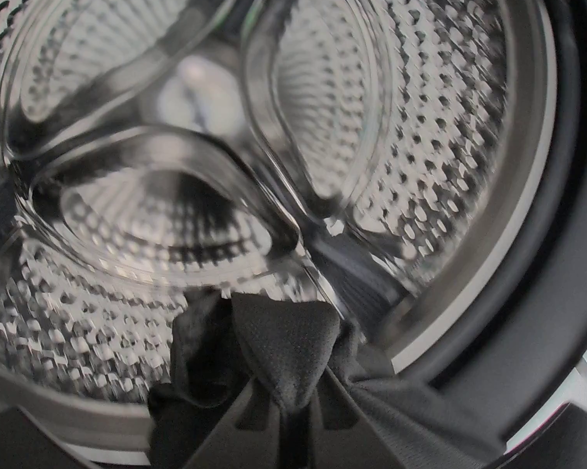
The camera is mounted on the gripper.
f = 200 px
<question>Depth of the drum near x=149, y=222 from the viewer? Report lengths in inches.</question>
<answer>8.8</answer>
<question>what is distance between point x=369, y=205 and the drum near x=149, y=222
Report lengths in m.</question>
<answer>0.302</answer>
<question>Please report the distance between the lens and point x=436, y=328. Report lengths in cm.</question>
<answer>9.3</answer>
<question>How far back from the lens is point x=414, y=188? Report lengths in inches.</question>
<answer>8.7</answer>
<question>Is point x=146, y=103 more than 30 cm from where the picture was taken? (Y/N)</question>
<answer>N.</answer>
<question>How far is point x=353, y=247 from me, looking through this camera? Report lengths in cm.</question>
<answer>25.8</answer>
